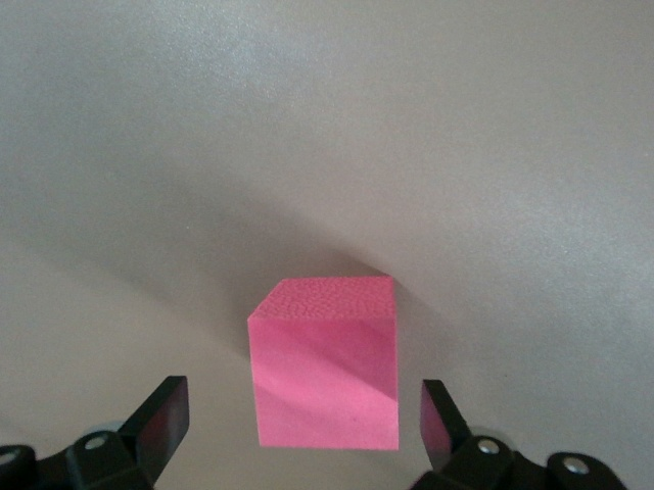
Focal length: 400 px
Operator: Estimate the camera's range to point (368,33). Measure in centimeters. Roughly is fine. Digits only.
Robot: 19
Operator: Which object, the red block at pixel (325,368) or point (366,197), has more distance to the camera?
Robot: point (366,197)
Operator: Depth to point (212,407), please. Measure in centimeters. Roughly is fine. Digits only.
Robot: 24
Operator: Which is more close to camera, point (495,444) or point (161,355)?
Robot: point (495,444)
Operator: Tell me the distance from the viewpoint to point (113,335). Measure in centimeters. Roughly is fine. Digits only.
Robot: 24
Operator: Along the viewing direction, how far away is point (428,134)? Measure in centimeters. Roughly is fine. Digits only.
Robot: 19
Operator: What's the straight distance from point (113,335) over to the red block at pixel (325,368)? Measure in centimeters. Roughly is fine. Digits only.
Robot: 15
